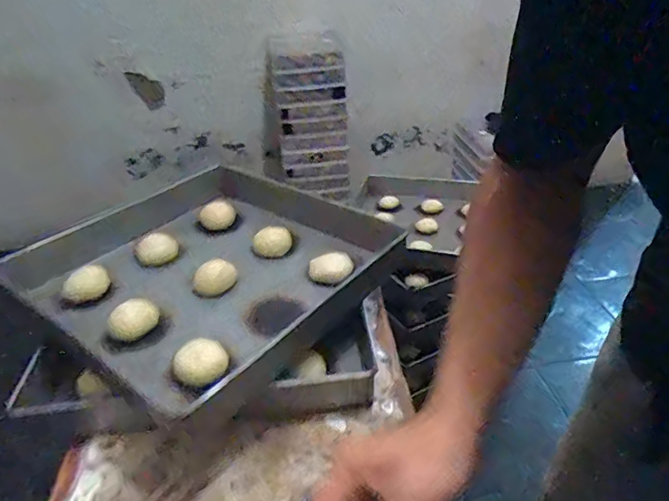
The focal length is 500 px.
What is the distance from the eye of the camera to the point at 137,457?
556 mm

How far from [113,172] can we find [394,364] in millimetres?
475

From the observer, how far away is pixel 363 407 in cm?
59.1

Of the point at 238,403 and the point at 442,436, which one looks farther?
the point at 238,403

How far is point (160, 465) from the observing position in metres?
0.548

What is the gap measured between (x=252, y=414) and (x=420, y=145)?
1157 millimetres

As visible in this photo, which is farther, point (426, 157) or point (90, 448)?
point (426, 157)

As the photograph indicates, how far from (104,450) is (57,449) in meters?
0.047

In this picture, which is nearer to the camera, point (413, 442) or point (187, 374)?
point (413, 442)

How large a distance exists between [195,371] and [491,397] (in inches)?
13.14

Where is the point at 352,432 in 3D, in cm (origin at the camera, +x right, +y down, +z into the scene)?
(2.1, 20.7, 57.0)

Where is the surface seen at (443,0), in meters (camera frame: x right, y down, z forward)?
(0.261, -0.597, 1.196)

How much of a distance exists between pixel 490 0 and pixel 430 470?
4.206 feet

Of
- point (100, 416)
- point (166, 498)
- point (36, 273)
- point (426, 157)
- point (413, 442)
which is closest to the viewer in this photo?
point (413, 442)

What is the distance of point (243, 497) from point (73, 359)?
0.885 feet

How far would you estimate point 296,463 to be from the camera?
539 millimetres

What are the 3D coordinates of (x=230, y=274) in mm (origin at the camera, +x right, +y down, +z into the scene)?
(-150, 35, 722)

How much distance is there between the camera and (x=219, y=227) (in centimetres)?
84.9

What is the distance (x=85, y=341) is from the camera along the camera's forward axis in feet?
2.047

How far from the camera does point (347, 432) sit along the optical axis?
56.9 cm

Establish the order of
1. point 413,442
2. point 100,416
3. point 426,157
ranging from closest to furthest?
1. point 413,442
2. point 100,416
3. point 426,157

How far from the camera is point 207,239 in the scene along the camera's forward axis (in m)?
0.814

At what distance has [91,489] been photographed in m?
0.524
